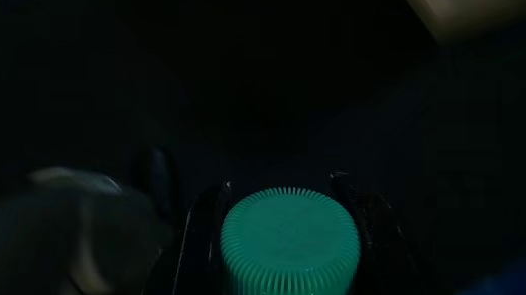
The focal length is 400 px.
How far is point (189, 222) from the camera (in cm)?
8.2
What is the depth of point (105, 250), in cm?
26.7
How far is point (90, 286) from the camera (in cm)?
24.9
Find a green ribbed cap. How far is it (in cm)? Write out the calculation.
Location: (289, 239)
Endpoints: (225, 262), (357, 262)
Apparent span = 357 − 225 = 132 px
True span ≈ 2.3 cm
Depth = focal length × true span / apparent span = 400 × 2.3 / 132 = 7.0 cm
